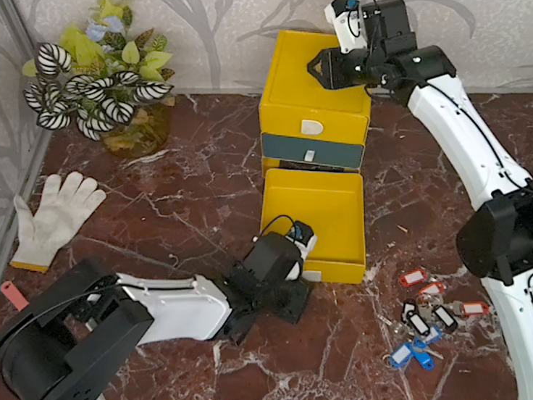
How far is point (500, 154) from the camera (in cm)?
64.4
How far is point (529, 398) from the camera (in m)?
0.66
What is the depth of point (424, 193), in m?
1.06
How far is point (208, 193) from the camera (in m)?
1.06
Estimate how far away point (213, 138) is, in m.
1.15
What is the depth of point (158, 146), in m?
1.13
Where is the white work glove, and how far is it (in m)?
(66, 203), 1.034 m
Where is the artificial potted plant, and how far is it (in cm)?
(108, 80), 88.1 cm
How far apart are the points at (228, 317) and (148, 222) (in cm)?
41.2
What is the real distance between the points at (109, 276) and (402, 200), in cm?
67.2
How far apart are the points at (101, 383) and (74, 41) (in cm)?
66.9
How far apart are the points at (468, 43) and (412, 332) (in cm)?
64.3
